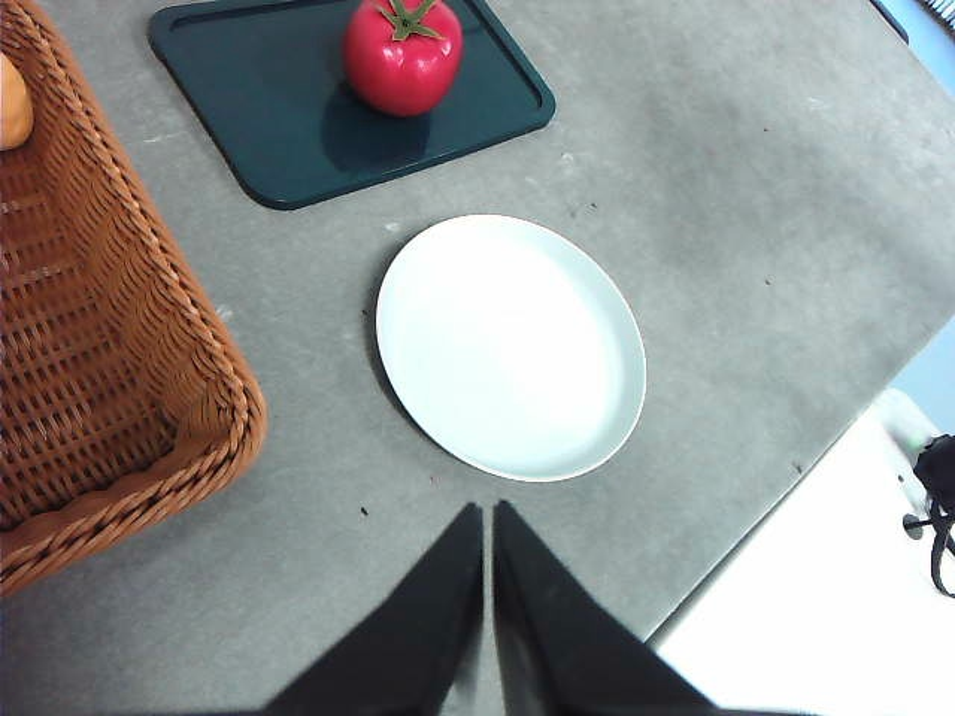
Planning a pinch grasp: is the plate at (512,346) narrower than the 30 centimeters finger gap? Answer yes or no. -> Yes
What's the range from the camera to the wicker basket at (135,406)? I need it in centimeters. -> 34.3 centimeters or so.
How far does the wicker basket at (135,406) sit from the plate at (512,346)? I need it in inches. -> About 8.8 inches, straight-line.
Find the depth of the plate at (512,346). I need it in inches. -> Somewhere near 17.6 inches.
